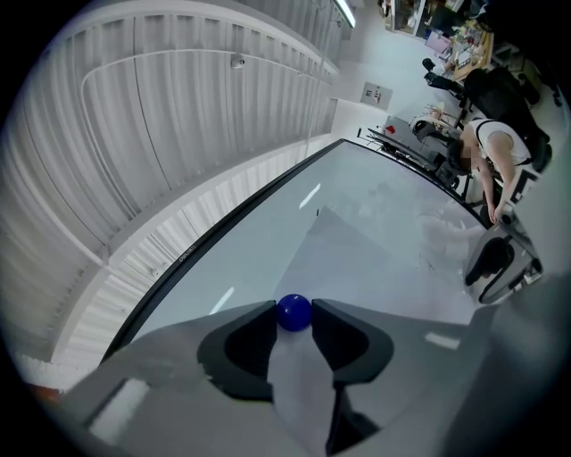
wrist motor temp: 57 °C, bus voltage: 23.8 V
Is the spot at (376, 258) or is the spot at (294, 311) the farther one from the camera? the spot at (376, 258)
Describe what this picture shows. A fisheye view over a pale tabletop shows dark gripper fingers at a small round object, with a corrugated wall on the left and a person seated near a cluttered desk at the upper right.
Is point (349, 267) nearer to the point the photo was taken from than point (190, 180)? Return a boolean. true
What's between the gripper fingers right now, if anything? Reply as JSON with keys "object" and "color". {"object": "small round ball-like object", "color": "blue"}
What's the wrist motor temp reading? 57 °C
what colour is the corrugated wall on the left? white or light grey
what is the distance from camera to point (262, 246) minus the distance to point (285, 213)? about -3.0 centimetres
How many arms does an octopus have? eight
